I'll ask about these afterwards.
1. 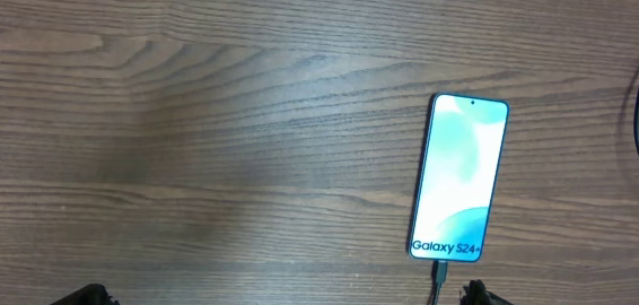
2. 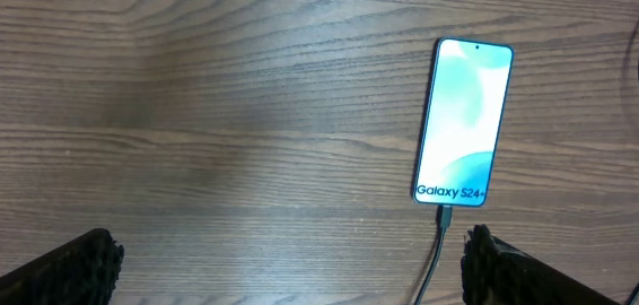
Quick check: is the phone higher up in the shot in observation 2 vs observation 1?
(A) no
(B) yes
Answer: B
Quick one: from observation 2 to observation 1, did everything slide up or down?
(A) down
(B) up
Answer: A
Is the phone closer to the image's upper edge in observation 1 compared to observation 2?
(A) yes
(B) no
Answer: B
